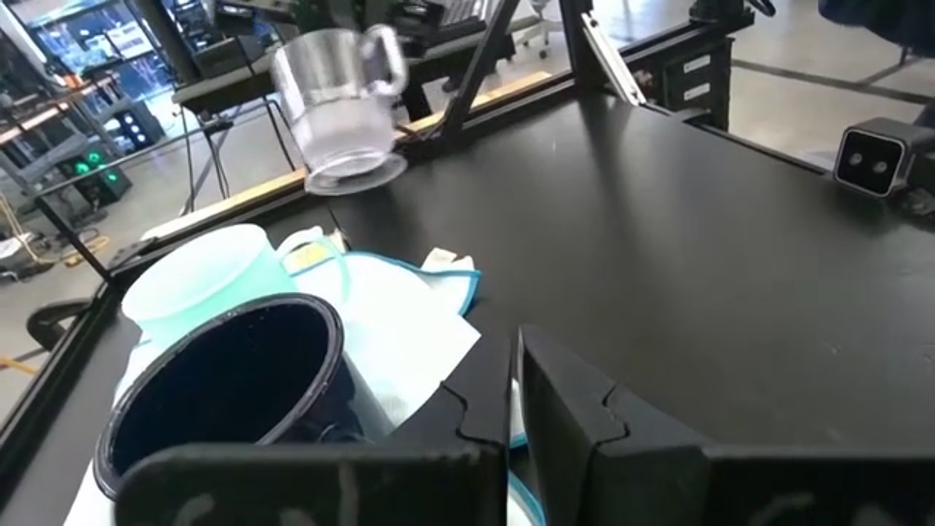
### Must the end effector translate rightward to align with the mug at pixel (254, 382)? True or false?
false

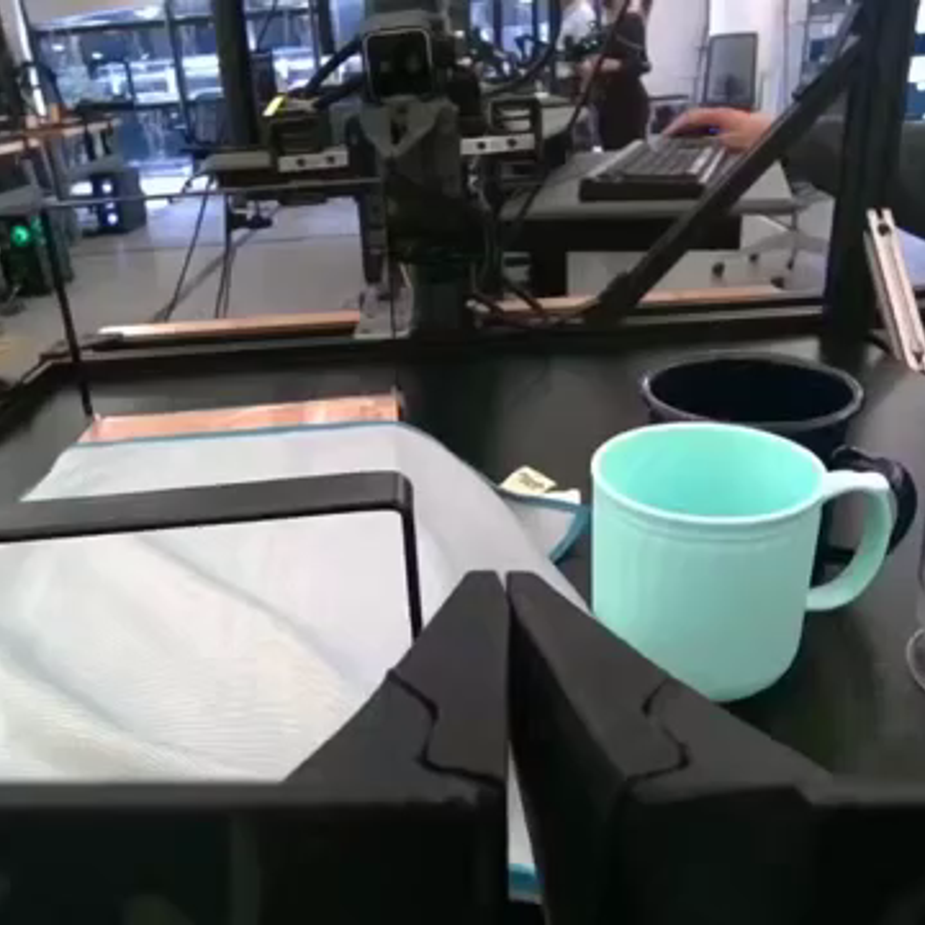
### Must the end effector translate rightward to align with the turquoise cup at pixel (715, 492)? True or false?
true

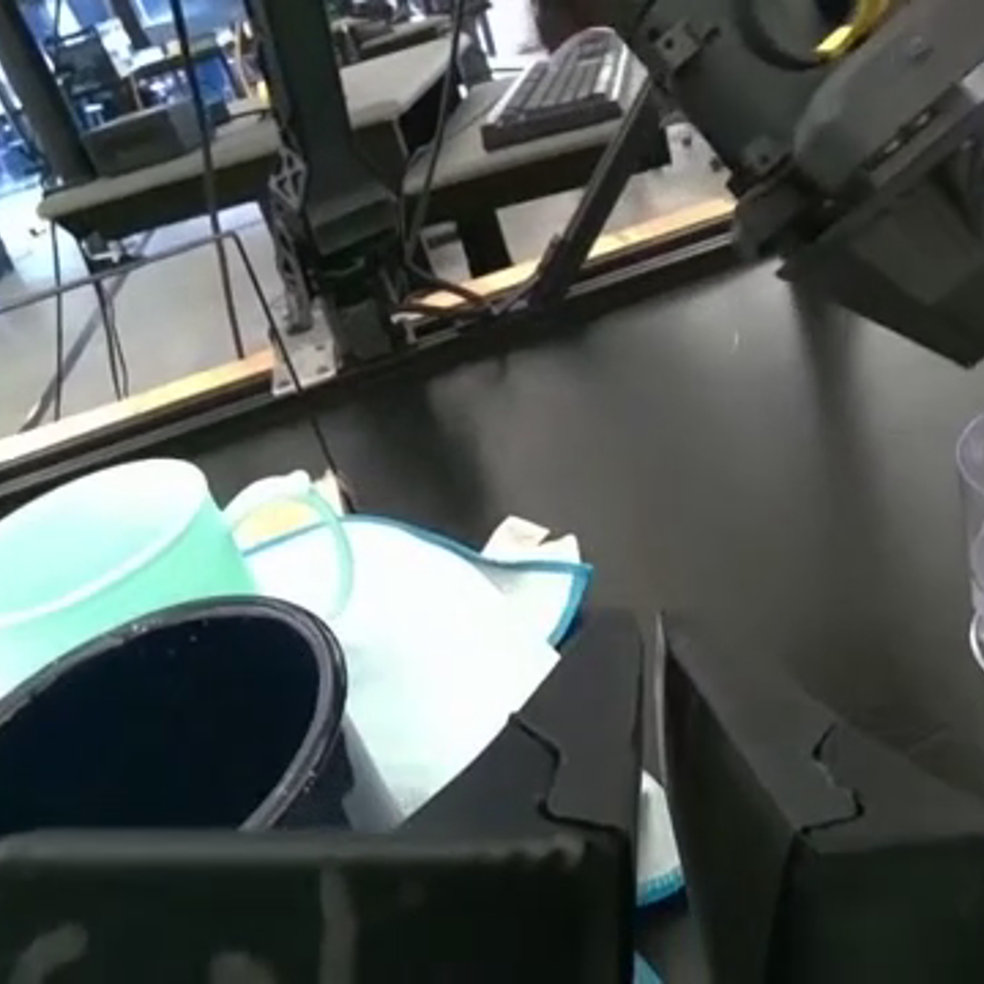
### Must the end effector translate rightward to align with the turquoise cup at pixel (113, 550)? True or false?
false

